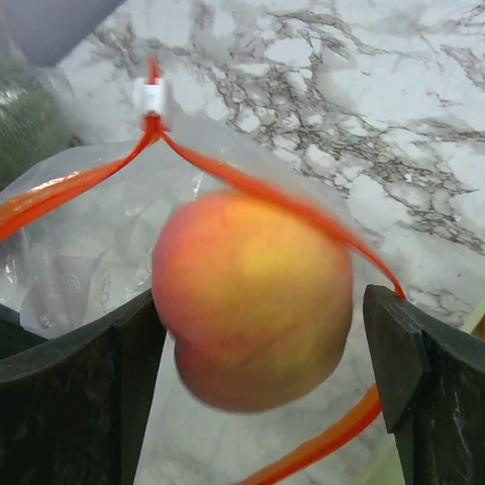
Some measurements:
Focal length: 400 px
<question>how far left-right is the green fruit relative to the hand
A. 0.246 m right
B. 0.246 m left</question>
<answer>B</answer>
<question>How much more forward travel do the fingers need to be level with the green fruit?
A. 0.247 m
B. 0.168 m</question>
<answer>A</answer>
